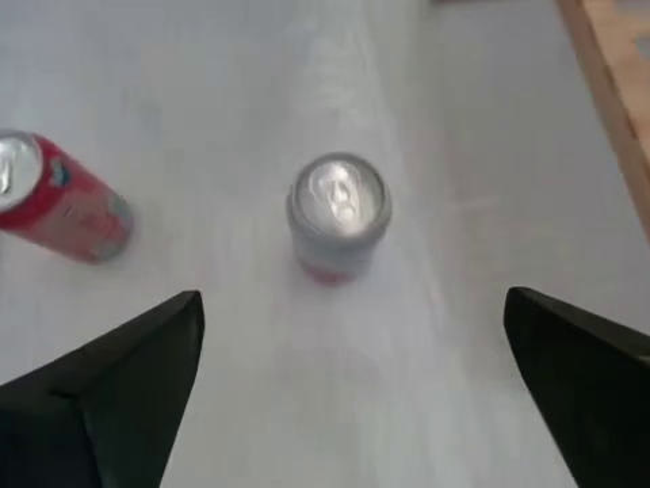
(1) How far must the end effector move forward until its tips are level with the red can? Answer in a sentence.
Solution: The fingertips would draw even with the red can after a forward move of 16.0 cm.
(2) Based on this wrist cam shot, is the red can left of where the TCP is now? (yes/no)
Solution: Yes
